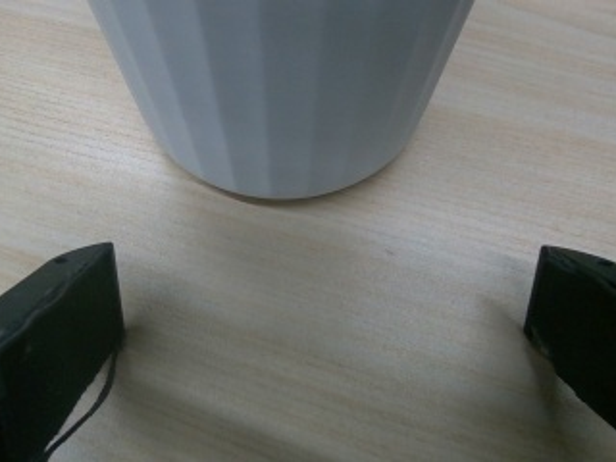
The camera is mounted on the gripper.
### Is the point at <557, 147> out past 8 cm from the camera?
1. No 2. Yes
2. Yes

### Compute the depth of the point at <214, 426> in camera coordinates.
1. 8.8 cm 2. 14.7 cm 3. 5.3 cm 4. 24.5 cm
1. 8.8 cm

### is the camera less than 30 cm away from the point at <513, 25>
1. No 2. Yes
2. Yes

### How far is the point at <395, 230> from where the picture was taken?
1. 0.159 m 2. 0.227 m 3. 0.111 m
3. 0.111 m

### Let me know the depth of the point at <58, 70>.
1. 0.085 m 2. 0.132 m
2. 0.132 m

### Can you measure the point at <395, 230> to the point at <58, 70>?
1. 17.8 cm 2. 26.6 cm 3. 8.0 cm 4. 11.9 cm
4. 11.9 cm

